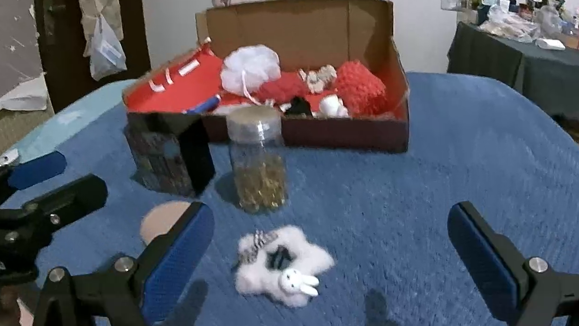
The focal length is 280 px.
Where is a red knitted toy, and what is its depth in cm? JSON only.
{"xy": [361, 90], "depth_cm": 34.4}
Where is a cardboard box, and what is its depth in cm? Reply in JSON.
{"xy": [312, 34], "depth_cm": 49.7}
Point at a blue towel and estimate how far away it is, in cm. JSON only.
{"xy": [399, 325], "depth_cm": 12.7}
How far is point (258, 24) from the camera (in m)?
0.500
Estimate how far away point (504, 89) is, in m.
0.458
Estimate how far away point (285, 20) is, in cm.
49.2
